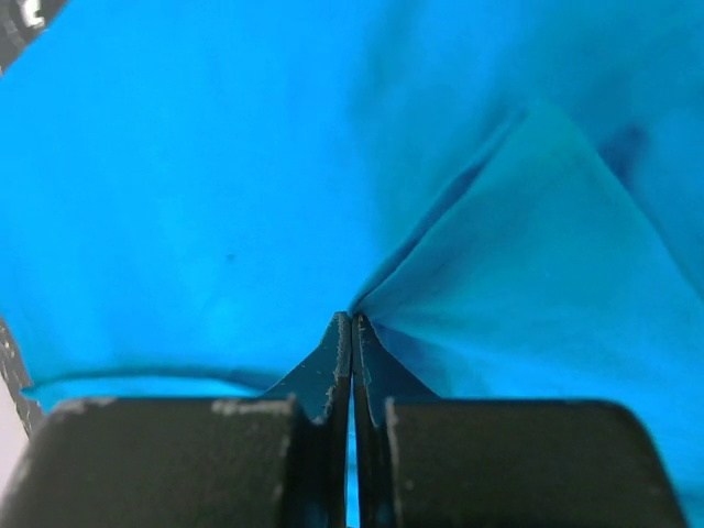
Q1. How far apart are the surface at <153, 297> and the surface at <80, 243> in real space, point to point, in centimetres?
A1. Estimated: 8.8 cm.

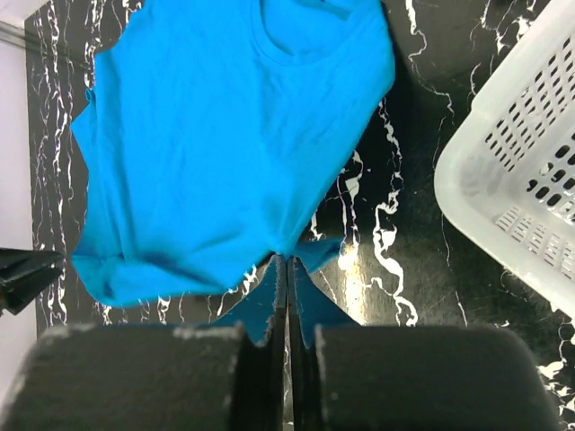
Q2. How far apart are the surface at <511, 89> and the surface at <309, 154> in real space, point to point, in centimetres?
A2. Estimated: 19.0 cm.

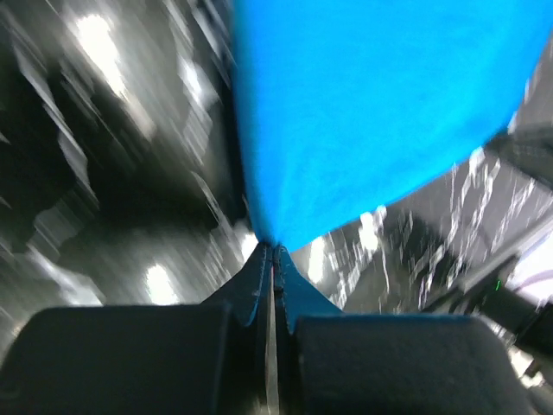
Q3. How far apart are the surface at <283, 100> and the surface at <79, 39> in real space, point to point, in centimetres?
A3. Estimated: 6.5 cm.

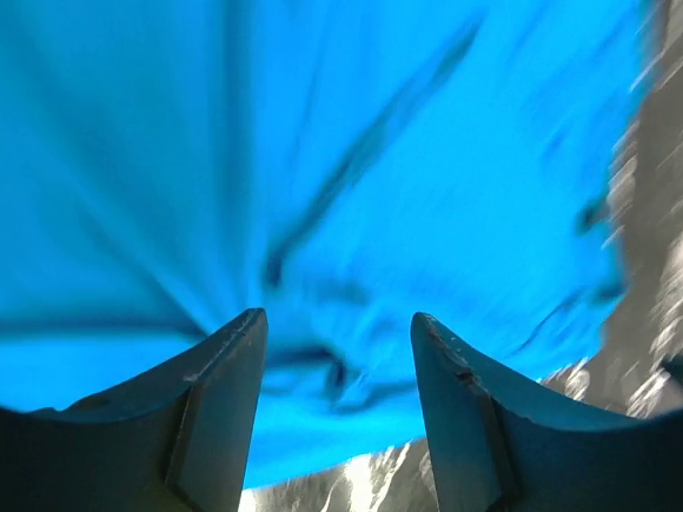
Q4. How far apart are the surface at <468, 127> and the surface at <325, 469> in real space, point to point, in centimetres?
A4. Estimated: 19.6 cm.

